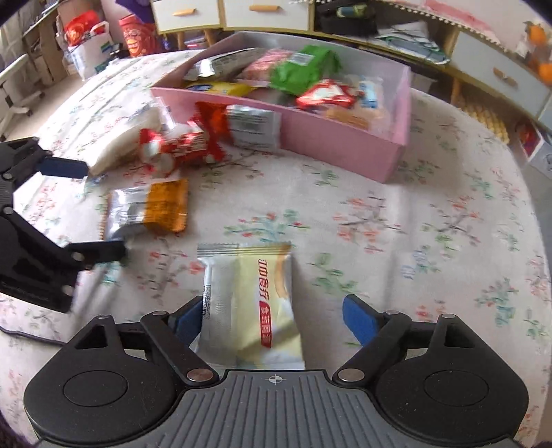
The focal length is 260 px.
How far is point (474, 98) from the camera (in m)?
0.80
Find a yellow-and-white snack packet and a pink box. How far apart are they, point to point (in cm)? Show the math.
Yellow-and-white snack packet: pixel (253, 303), depth ~ 12.4 cm
Pink box: pixel (345, 148), depth ~ 19.2 cm
Offset in the image plane ~ 12.3 cm
Depth offset = 19.2 - 12.4 = 6.8 cm
Distance = sqrt(offset in the image plane**2 + depth offset**2) = sqrt(12.3**2 + 6.8**2) = 14.1 cm
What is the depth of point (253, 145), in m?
0.21
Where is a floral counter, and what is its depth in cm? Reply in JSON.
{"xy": [431, 241], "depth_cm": 17.6}
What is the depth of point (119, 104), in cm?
28.0
